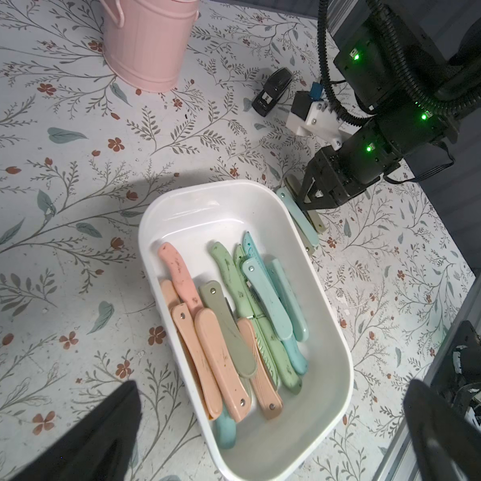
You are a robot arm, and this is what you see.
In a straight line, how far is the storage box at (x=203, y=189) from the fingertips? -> 21.6 cm
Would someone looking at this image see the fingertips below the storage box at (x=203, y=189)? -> yes
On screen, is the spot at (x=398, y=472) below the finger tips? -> yes
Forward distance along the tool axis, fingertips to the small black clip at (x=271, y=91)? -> 41.5 cm
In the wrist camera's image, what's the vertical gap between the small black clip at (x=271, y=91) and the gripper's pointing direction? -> 9.3 cm up
